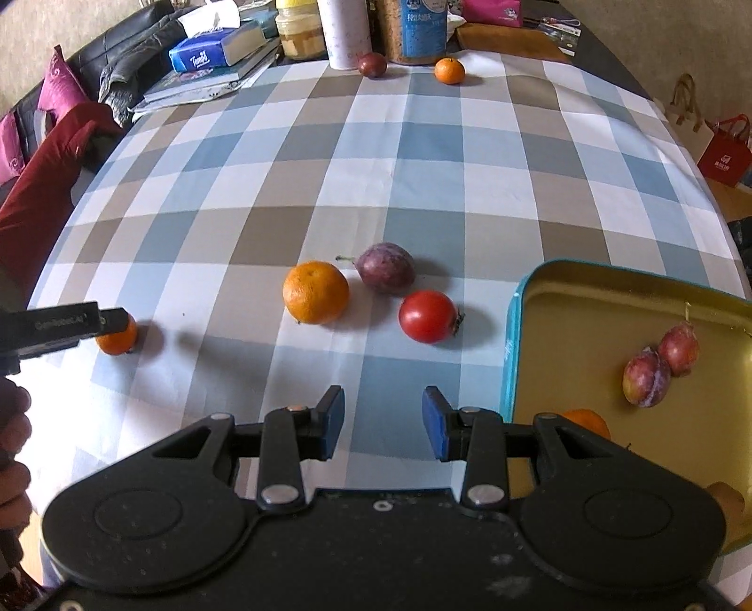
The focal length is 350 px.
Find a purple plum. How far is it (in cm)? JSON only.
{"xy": [386, 268], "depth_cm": 22.7}
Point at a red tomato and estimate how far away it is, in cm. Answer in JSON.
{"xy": [426, 316], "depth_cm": 21.1}
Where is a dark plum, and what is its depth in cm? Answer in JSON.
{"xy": [372, 64], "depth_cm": 37.5}
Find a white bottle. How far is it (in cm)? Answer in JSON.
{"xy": [344, 28], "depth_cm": 35.6}
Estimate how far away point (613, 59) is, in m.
0.446
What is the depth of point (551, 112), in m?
0.346
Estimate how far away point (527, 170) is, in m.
0.300
